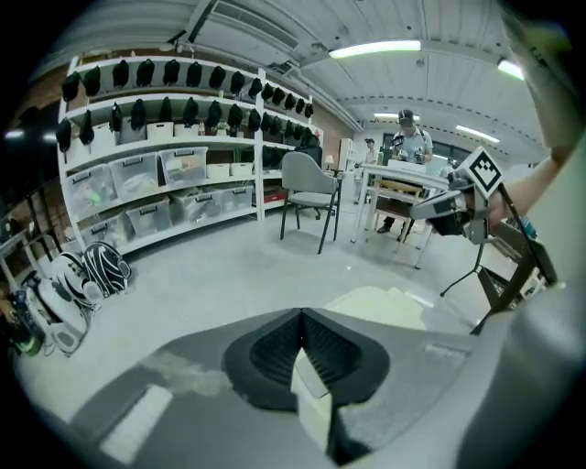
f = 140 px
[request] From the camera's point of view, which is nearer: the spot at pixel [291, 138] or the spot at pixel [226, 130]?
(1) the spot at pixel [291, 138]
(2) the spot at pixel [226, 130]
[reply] (2)
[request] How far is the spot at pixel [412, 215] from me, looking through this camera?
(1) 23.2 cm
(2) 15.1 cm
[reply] (1)
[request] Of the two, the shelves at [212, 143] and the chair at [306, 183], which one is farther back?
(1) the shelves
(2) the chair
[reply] (1)
